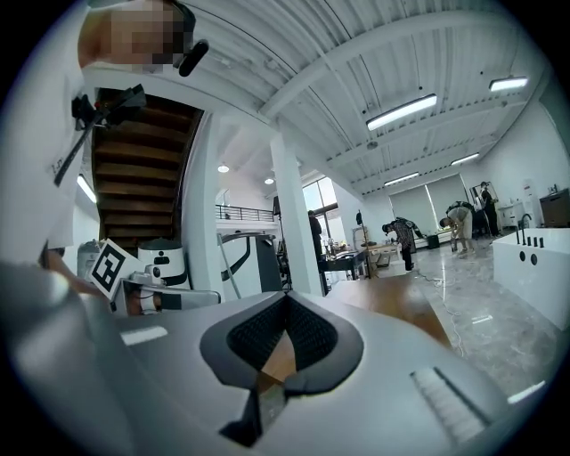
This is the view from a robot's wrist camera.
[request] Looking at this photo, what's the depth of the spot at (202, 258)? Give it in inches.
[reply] 37.5 inches
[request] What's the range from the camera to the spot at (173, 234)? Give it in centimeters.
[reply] 200.9 centimeters
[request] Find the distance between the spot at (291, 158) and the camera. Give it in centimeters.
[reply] 161.9 centimeters
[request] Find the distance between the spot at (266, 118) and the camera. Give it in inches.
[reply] 55.1 inches
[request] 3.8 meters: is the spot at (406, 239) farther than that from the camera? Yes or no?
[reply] no
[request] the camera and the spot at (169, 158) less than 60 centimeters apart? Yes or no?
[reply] no
